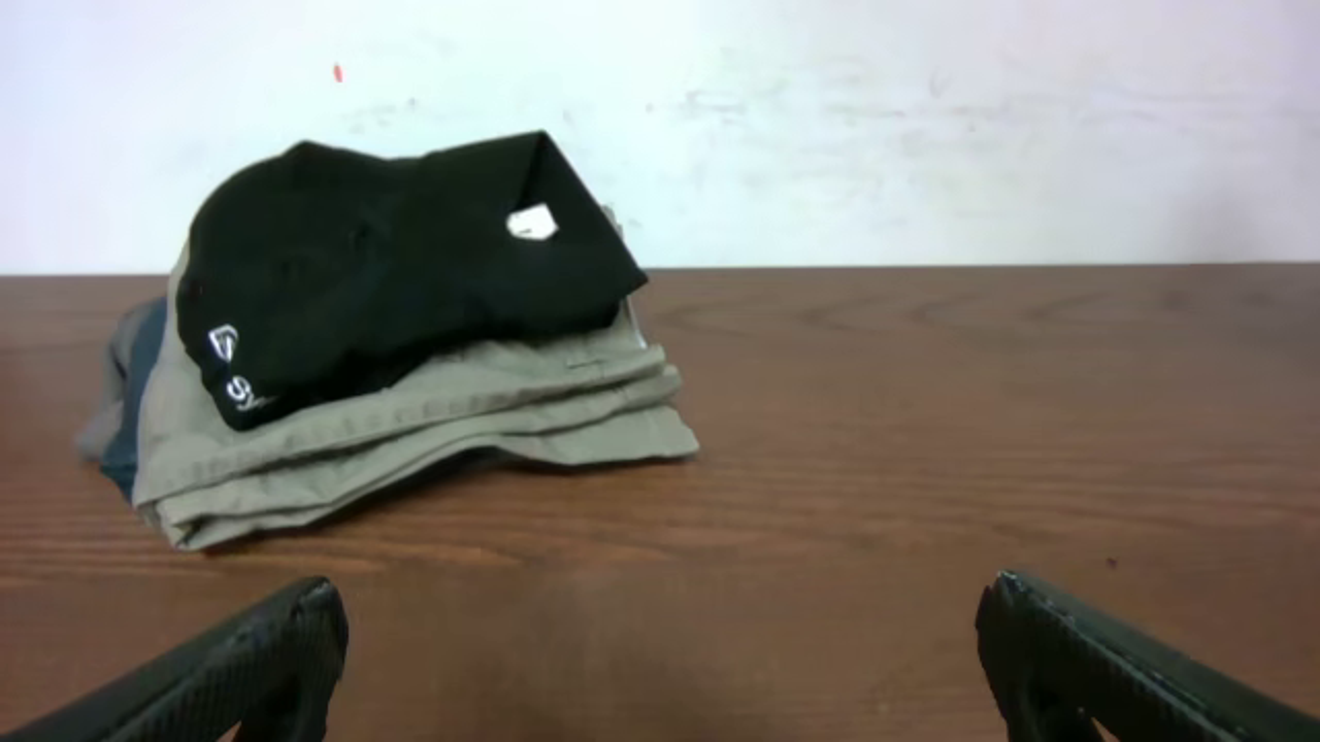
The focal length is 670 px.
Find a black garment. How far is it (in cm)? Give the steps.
Pixel: (364, 268)
Endpoints: (178, 313), (590, 195)
Size in pixels = √((590 − 178)² + (313 − 195)²) = 429 px
True size ≈ 22.8 cm
Depth = focal length × true size / size in pixels = 670 × 22.8 / 429 = 35.6 cm
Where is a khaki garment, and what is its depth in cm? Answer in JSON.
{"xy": [557, 402], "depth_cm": 35.6}
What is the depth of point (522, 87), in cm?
53.0
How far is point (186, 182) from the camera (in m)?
0.552
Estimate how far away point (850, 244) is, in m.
0.614
